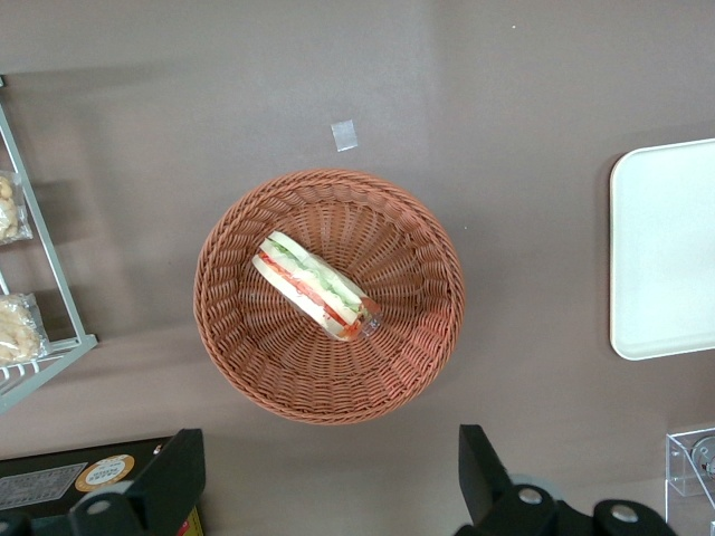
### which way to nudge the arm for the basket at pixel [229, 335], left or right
left

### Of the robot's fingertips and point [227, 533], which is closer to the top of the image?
the robot's fingertips

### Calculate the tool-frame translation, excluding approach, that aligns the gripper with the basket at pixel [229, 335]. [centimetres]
left: 13.4cm, then down: 7.1cm

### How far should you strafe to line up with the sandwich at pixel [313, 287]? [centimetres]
left: 3.2cm

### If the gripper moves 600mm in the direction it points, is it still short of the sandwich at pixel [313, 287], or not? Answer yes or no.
no

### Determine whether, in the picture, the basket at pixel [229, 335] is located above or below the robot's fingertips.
above

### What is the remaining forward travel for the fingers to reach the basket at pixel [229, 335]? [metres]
approximately 0.319m

